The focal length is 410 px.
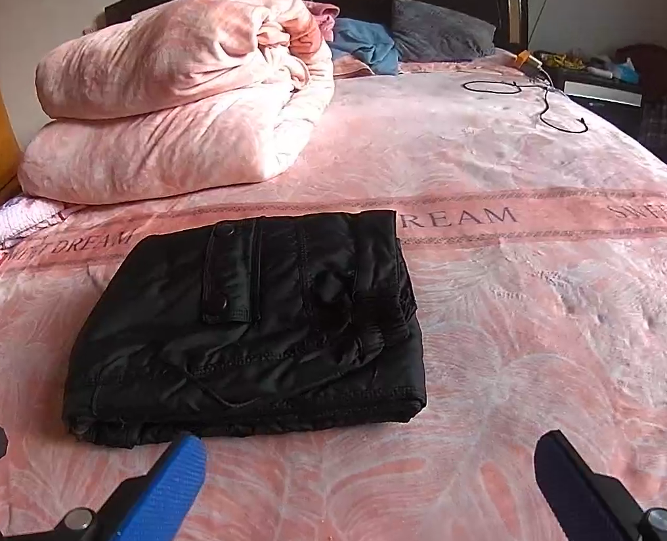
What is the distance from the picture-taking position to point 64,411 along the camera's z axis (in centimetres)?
27.2

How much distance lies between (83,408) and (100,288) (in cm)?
29.9

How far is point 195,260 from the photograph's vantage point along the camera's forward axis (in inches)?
14.34

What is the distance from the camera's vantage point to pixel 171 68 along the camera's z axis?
586mm

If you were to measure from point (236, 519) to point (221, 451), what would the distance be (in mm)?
63

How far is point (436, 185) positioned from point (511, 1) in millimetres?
1526

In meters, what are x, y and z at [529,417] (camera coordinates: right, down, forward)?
(0.160, 0.118, 0.286)

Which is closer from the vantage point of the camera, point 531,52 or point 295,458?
point 295,458

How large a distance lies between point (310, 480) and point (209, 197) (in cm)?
52.1

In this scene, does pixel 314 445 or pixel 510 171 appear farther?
pixel 510 171

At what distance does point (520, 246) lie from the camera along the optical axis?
18.06 inches

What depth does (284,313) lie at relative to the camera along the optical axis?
32.3 cm

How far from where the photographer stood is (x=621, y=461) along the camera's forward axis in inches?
9.20

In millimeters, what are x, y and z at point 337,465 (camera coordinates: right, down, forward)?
(1, 148, 282)

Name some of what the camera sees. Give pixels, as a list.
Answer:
- black cable [545,103]

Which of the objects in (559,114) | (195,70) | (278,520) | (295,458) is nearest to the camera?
(278,520)

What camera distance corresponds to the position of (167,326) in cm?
32.2

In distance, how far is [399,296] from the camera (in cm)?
30.2
